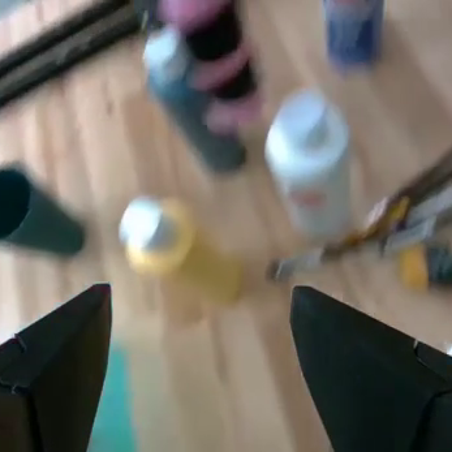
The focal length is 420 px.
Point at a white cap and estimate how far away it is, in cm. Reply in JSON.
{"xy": [167, 52], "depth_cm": 30.1}
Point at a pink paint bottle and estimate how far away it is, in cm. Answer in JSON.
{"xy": [222, 28], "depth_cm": 19.7}
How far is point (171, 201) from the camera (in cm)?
44.7
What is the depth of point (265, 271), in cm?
38.5
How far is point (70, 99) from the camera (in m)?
0.556
